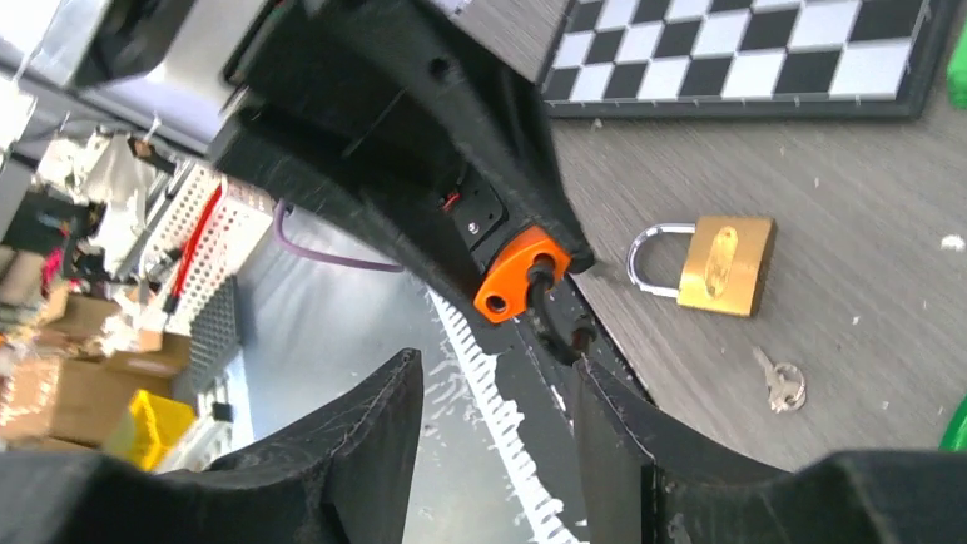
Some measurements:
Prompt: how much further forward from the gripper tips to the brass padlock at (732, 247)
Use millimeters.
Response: 165

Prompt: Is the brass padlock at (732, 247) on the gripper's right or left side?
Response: right

